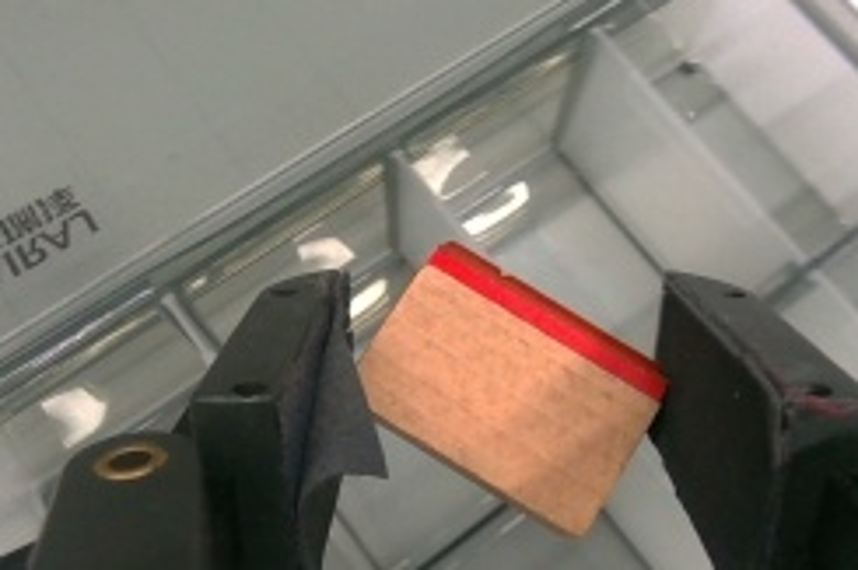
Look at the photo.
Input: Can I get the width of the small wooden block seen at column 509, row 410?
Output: 0.022 metres
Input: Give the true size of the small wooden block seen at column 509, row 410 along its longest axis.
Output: 0.032 metres
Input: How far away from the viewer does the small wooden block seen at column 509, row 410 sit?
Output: 0.088 metres
